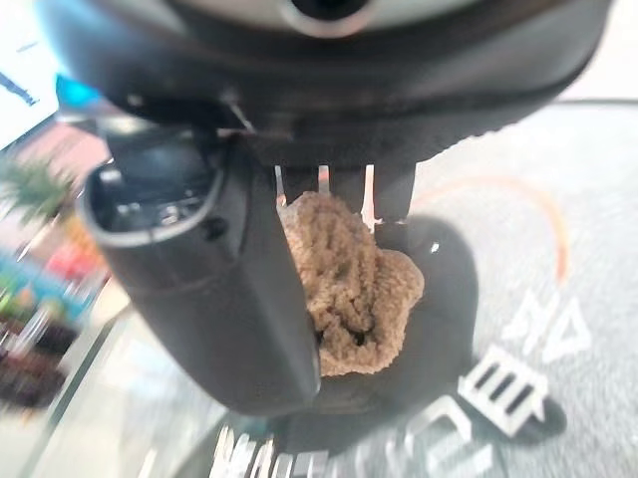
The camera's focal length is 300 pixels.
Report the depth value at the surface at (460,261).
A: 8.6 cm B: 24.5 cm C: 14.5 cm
C
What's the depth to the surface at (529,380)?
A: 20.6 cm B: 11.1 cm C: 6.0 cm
B
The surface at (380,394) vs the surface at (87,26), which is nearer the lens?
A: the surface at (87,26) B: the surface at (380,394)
A
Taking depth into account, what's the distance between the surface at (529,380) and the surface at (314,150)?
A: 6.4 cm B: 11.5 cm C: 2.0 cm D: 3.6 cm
B
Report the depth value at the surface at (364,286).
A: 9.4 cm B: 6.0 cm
A
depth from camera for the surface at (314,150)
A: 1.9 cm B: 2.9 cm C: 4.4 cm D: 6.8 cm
D
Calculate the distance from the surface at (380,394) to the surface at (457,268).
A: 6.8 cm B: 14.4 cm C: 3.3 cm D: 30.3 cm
A
